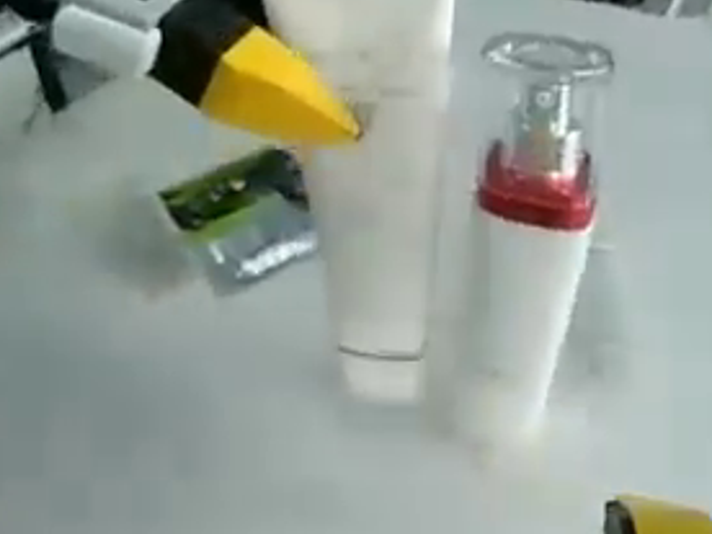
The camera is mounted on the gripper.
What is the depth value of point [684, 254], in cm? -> 32.6 centimeters.
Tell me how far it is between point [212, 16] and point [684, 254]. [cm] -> 32.7 centimeters.
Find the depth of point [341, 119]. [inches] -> 6.4 inches.
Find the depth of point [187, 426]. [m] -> 0.248 meters.
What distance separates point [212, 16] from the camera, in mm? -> 146 millimeters.
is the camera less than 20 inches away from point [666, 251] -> Yes.
